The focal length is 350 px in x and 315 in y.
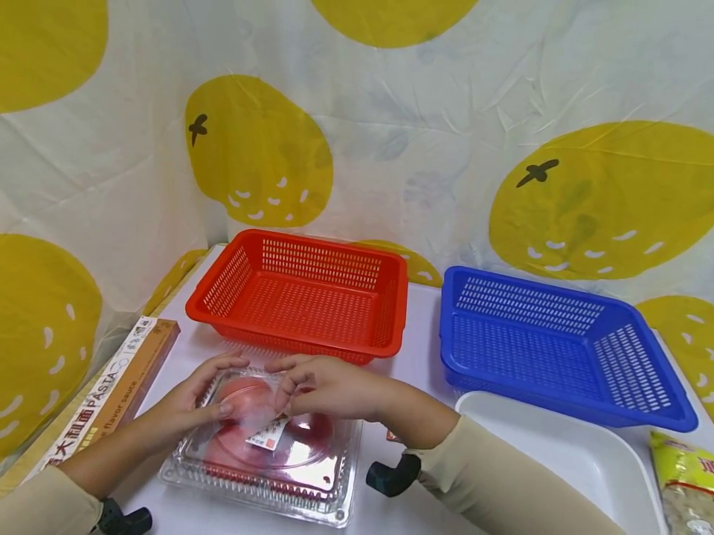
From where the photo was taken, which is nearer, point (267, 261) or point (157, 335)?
point (157, 335)

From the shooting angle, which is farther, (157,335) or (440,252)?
(440,252)

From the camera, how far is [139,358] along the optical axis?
535 millimetres

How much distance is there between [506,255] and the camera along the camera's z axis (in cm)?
69.4

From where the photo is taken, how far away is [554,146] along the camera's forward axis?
21.57 inches

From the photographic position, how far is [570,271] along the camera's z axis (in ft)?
2.293

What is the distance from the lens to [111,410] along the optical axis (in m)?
0.469

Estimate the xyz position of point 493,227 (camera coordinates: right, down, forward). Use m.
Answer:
(0.248, -0.081, 0.659)

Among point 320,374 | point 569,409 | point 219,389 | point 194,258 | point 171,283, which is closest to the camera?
point 320,374

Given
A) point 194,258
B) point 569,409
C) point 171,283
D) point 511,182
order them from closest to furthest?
point 569,409 < point 511,182 < point 171,283 < point 194,258

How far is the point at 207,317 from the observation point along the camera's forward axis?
532 mm

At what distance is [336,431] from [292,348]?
21.3cm

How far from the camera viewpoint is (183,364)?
1.895 ft

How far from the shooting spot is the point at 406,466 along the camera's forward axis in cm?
37.2

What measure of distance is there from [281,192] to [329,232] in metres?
0.134

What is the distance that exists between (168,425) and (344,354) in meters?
0.273

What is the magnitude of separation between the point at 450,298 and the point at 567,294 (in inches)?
10.14

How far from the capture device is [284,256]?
0.753 metres

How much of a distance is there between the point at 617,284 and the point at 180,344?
0.821 m

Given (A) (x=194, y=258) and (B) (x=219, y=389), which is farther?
(A) (x=194, y=258)

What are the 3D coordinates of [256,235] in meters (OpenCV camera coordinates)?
(-0.213, -0.076, 0.724)

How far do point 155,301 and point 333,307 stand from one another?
34.9cm

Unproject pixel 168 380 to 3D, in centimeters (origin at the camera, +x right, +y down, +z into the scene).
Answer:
(-30.9, 20.5, 54.9)
